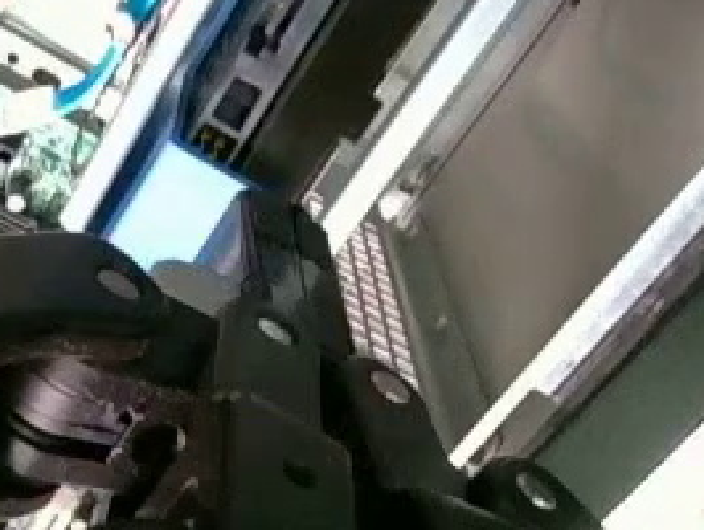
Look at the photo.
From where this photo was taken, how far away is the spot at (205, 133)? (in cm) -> Approximately 17.1 cm
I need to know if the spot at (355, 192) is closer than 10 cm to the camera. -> No
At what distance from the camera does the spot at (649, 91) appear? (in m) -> Approximately 0.239 m
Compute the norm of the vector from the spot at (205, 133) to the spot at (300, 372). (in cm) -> Approximately 6.7 cm
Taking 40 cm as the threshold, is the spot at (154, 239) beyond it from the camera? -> No
